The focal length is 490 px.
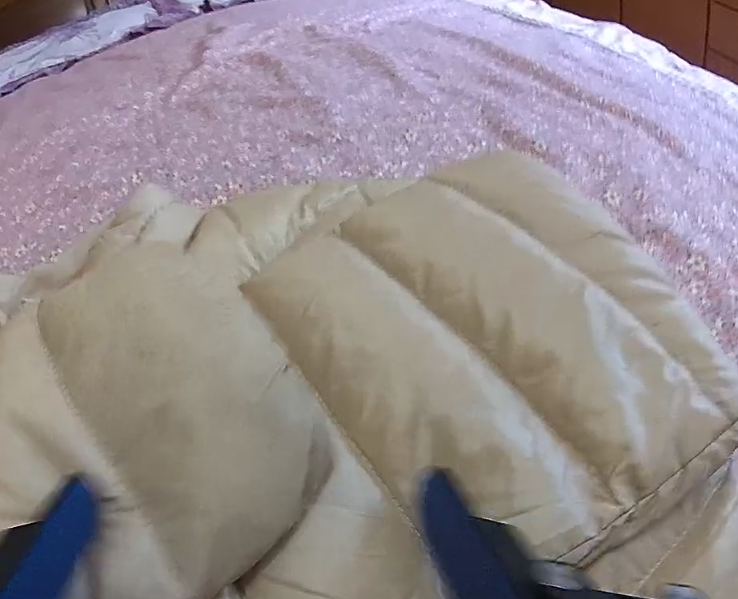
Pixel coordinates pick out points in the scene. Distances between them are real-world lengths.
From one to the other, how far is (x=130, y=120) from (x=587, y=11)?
1.76 meters

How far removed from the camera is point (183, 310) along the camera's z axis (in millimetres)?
125

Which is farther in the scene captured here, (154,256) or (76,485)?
(154,256)

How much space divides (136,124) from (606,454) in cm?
51.8

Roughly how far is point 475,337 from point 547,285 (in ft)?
0.12

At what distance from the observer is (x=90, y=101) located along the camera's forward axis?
59.9 centimetres

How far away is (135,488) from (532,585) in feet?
0.29

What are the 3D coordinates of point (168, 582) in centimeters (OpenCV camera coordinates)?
(-4.2, 6.2, 8.8)

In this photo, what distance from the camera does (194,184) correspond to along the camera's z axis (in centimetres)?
33.1

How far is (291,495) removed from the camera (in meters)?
0.11

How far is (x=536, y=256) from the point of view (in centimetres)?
17.3

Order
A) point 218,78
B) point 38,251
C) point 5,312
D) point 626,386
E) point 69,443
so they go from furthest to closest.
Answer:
point 218,78 → point 38,251 → point 5,312 → point 626,386 → point 69,443

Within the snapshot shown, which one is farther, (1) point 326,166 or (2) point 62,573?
(1) point 326,166

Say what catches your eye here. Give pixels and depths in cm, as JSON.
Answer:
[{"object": "pink floral bedspread", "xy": [343, 108], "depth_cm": 41.2}, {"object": "beige quilted puffer jacket", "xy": [343, 404], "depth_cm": 13.7}]

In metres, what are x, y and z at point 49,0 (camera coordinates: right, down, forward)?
(-0.969, -1.059, 1.147)

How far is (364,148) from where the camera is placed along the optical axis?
0.34 metres

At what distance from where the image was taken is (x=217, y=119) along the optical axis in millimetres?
432

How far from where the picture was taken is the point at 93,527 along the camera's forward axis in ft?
0.27
